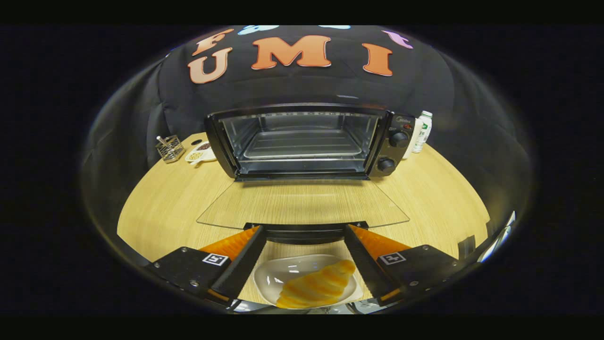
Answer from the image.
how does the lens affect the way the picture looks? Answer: it's a strong fisheye view, with the scene curved and dark around the edges.
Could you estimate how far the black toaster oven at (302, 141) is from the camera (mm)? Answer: About 374 mm from the camera.
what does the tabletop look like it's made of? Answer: it looks like light-coloured wood or a wood-look laminate.
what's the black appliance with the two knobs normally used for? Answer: toasting or baking food
